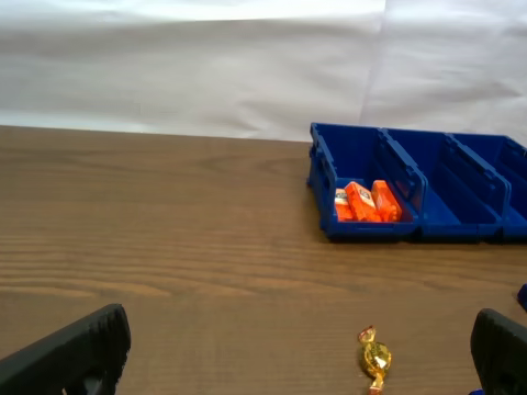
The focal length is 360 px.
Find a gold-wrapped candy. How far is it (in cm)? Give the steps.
Pixel: (374, 360)
Edges: (360, 361), (391, 359)
Apparent span = √((391 - 360)² + (361 - 359)²) = 31 px
Actual span ≈ 2.3 cm
Depth = focal length × actual span / apparent span = 360 × 2.3 / 31 = 26.7 cm
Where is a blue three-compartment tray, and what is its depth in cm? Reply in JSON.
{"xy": [478, 190], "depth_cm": 42.1}
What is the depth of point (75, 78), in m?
0.542
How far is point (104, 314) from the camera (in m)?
0.090
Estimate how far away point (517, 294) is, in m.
0.345
